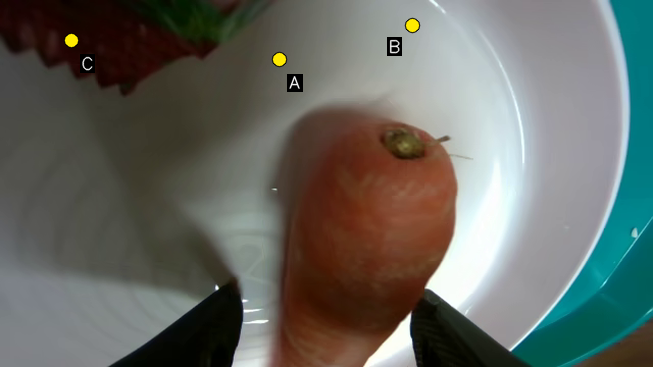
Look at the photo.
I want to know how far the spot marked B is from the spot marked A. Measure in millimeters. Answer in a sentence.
The direct distance between the spot marked B and the spot marked A works out to 28 millimetres.
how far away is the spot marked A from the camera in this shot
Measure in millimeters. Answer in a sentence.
The estimated depth of the spot marked A from the camera is 67 millimetres.
